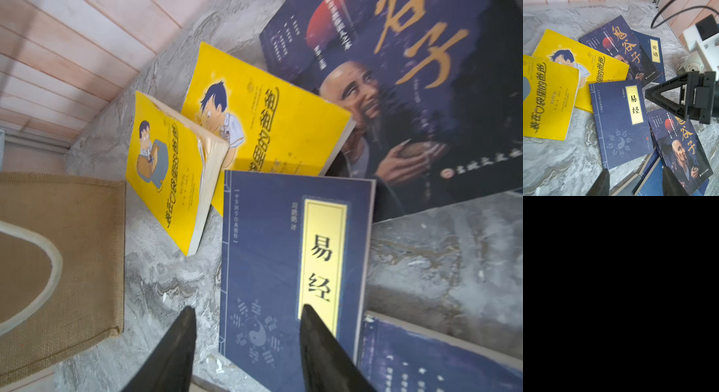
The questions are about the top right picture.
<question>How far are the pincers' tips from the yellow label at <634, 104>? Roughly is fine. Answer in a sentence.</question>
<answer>The straight-line distance between the gripper tips and the yellow label at <634, 104> is 9 inches.</answer>
